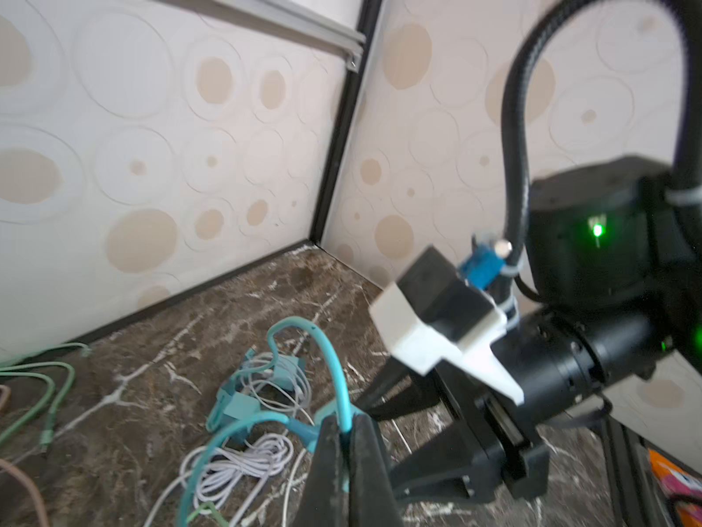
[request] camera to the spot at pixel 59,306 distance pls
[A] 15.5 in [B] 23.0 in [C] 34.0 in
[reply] A
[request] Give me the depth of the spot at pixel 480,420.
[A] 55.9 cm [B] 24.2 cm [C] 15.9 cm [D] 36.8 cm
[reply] C
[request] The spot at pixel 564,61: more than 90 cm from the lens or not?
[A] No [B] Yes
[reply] A
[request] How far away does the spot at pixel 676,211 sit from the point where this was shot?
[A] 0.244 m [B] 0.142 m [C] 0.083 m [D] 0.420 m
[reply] B
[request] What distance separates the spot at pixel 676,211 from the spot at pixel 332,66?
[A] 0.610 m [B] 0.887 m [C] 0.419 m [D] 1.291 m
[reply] A
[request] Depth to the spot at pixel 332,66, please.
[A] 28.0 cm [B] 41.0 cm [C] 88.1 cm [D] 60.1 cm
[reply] D
